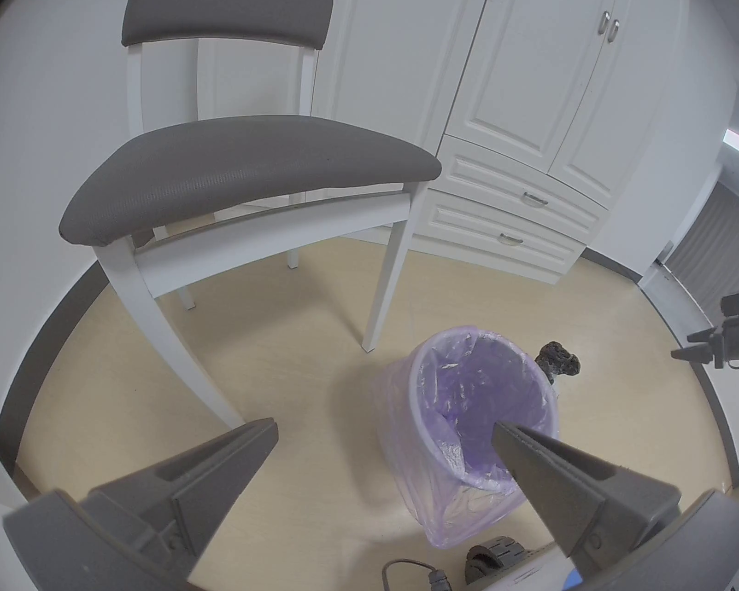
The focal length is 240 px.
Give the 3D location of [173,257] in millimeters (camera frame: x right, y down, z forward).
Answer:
(-150, -30, 153)

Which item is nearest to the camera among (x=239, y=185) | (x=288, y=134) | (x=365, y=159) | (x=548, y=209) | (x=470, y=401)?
(x=239, y=185)

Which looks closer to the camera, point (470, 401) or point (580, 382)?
point (470, 401)

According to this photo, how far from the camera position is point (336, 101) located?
0.58m

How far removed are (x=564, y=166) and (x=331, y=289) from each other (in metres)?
0.91

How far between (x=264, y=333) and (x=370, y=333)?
0.854 ft

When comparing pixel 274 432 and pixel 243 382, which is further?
pixel 243 382

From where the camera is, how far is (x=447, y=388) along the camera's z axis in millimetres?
351

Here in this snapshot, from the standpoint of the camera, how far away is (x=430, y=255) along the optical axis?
95.0 centimetres

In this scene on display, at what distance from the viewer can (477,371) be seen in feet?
1.18

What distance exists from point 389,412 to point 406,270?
24.13 inches

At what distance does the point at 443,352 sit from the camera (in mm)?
312

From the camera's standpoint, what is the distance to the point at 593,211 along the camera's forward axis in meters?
0.70

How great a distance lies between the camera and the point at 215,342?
50.8 centimetres

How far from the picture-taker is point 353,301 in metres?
0.69

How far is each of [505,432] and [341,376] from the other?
46.8cm

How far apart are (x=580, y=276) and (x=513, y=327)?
100.1 centimetres

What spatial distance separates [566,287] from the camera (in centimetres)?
102.5

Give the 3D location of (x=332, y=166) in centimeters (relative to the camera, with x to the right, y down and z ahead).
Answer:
(-3.0, -10.5, 18.1)

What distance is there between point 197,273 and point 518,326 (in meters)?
0.87

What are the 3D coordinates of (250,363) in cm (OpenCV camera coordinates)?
(-26.8, 14.9, 49.1)

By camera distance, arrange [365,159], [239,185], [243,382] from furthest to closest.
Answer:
[243,382] > [365,159] > [239,185]

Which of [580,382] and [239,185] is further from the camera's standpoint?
[580,382]
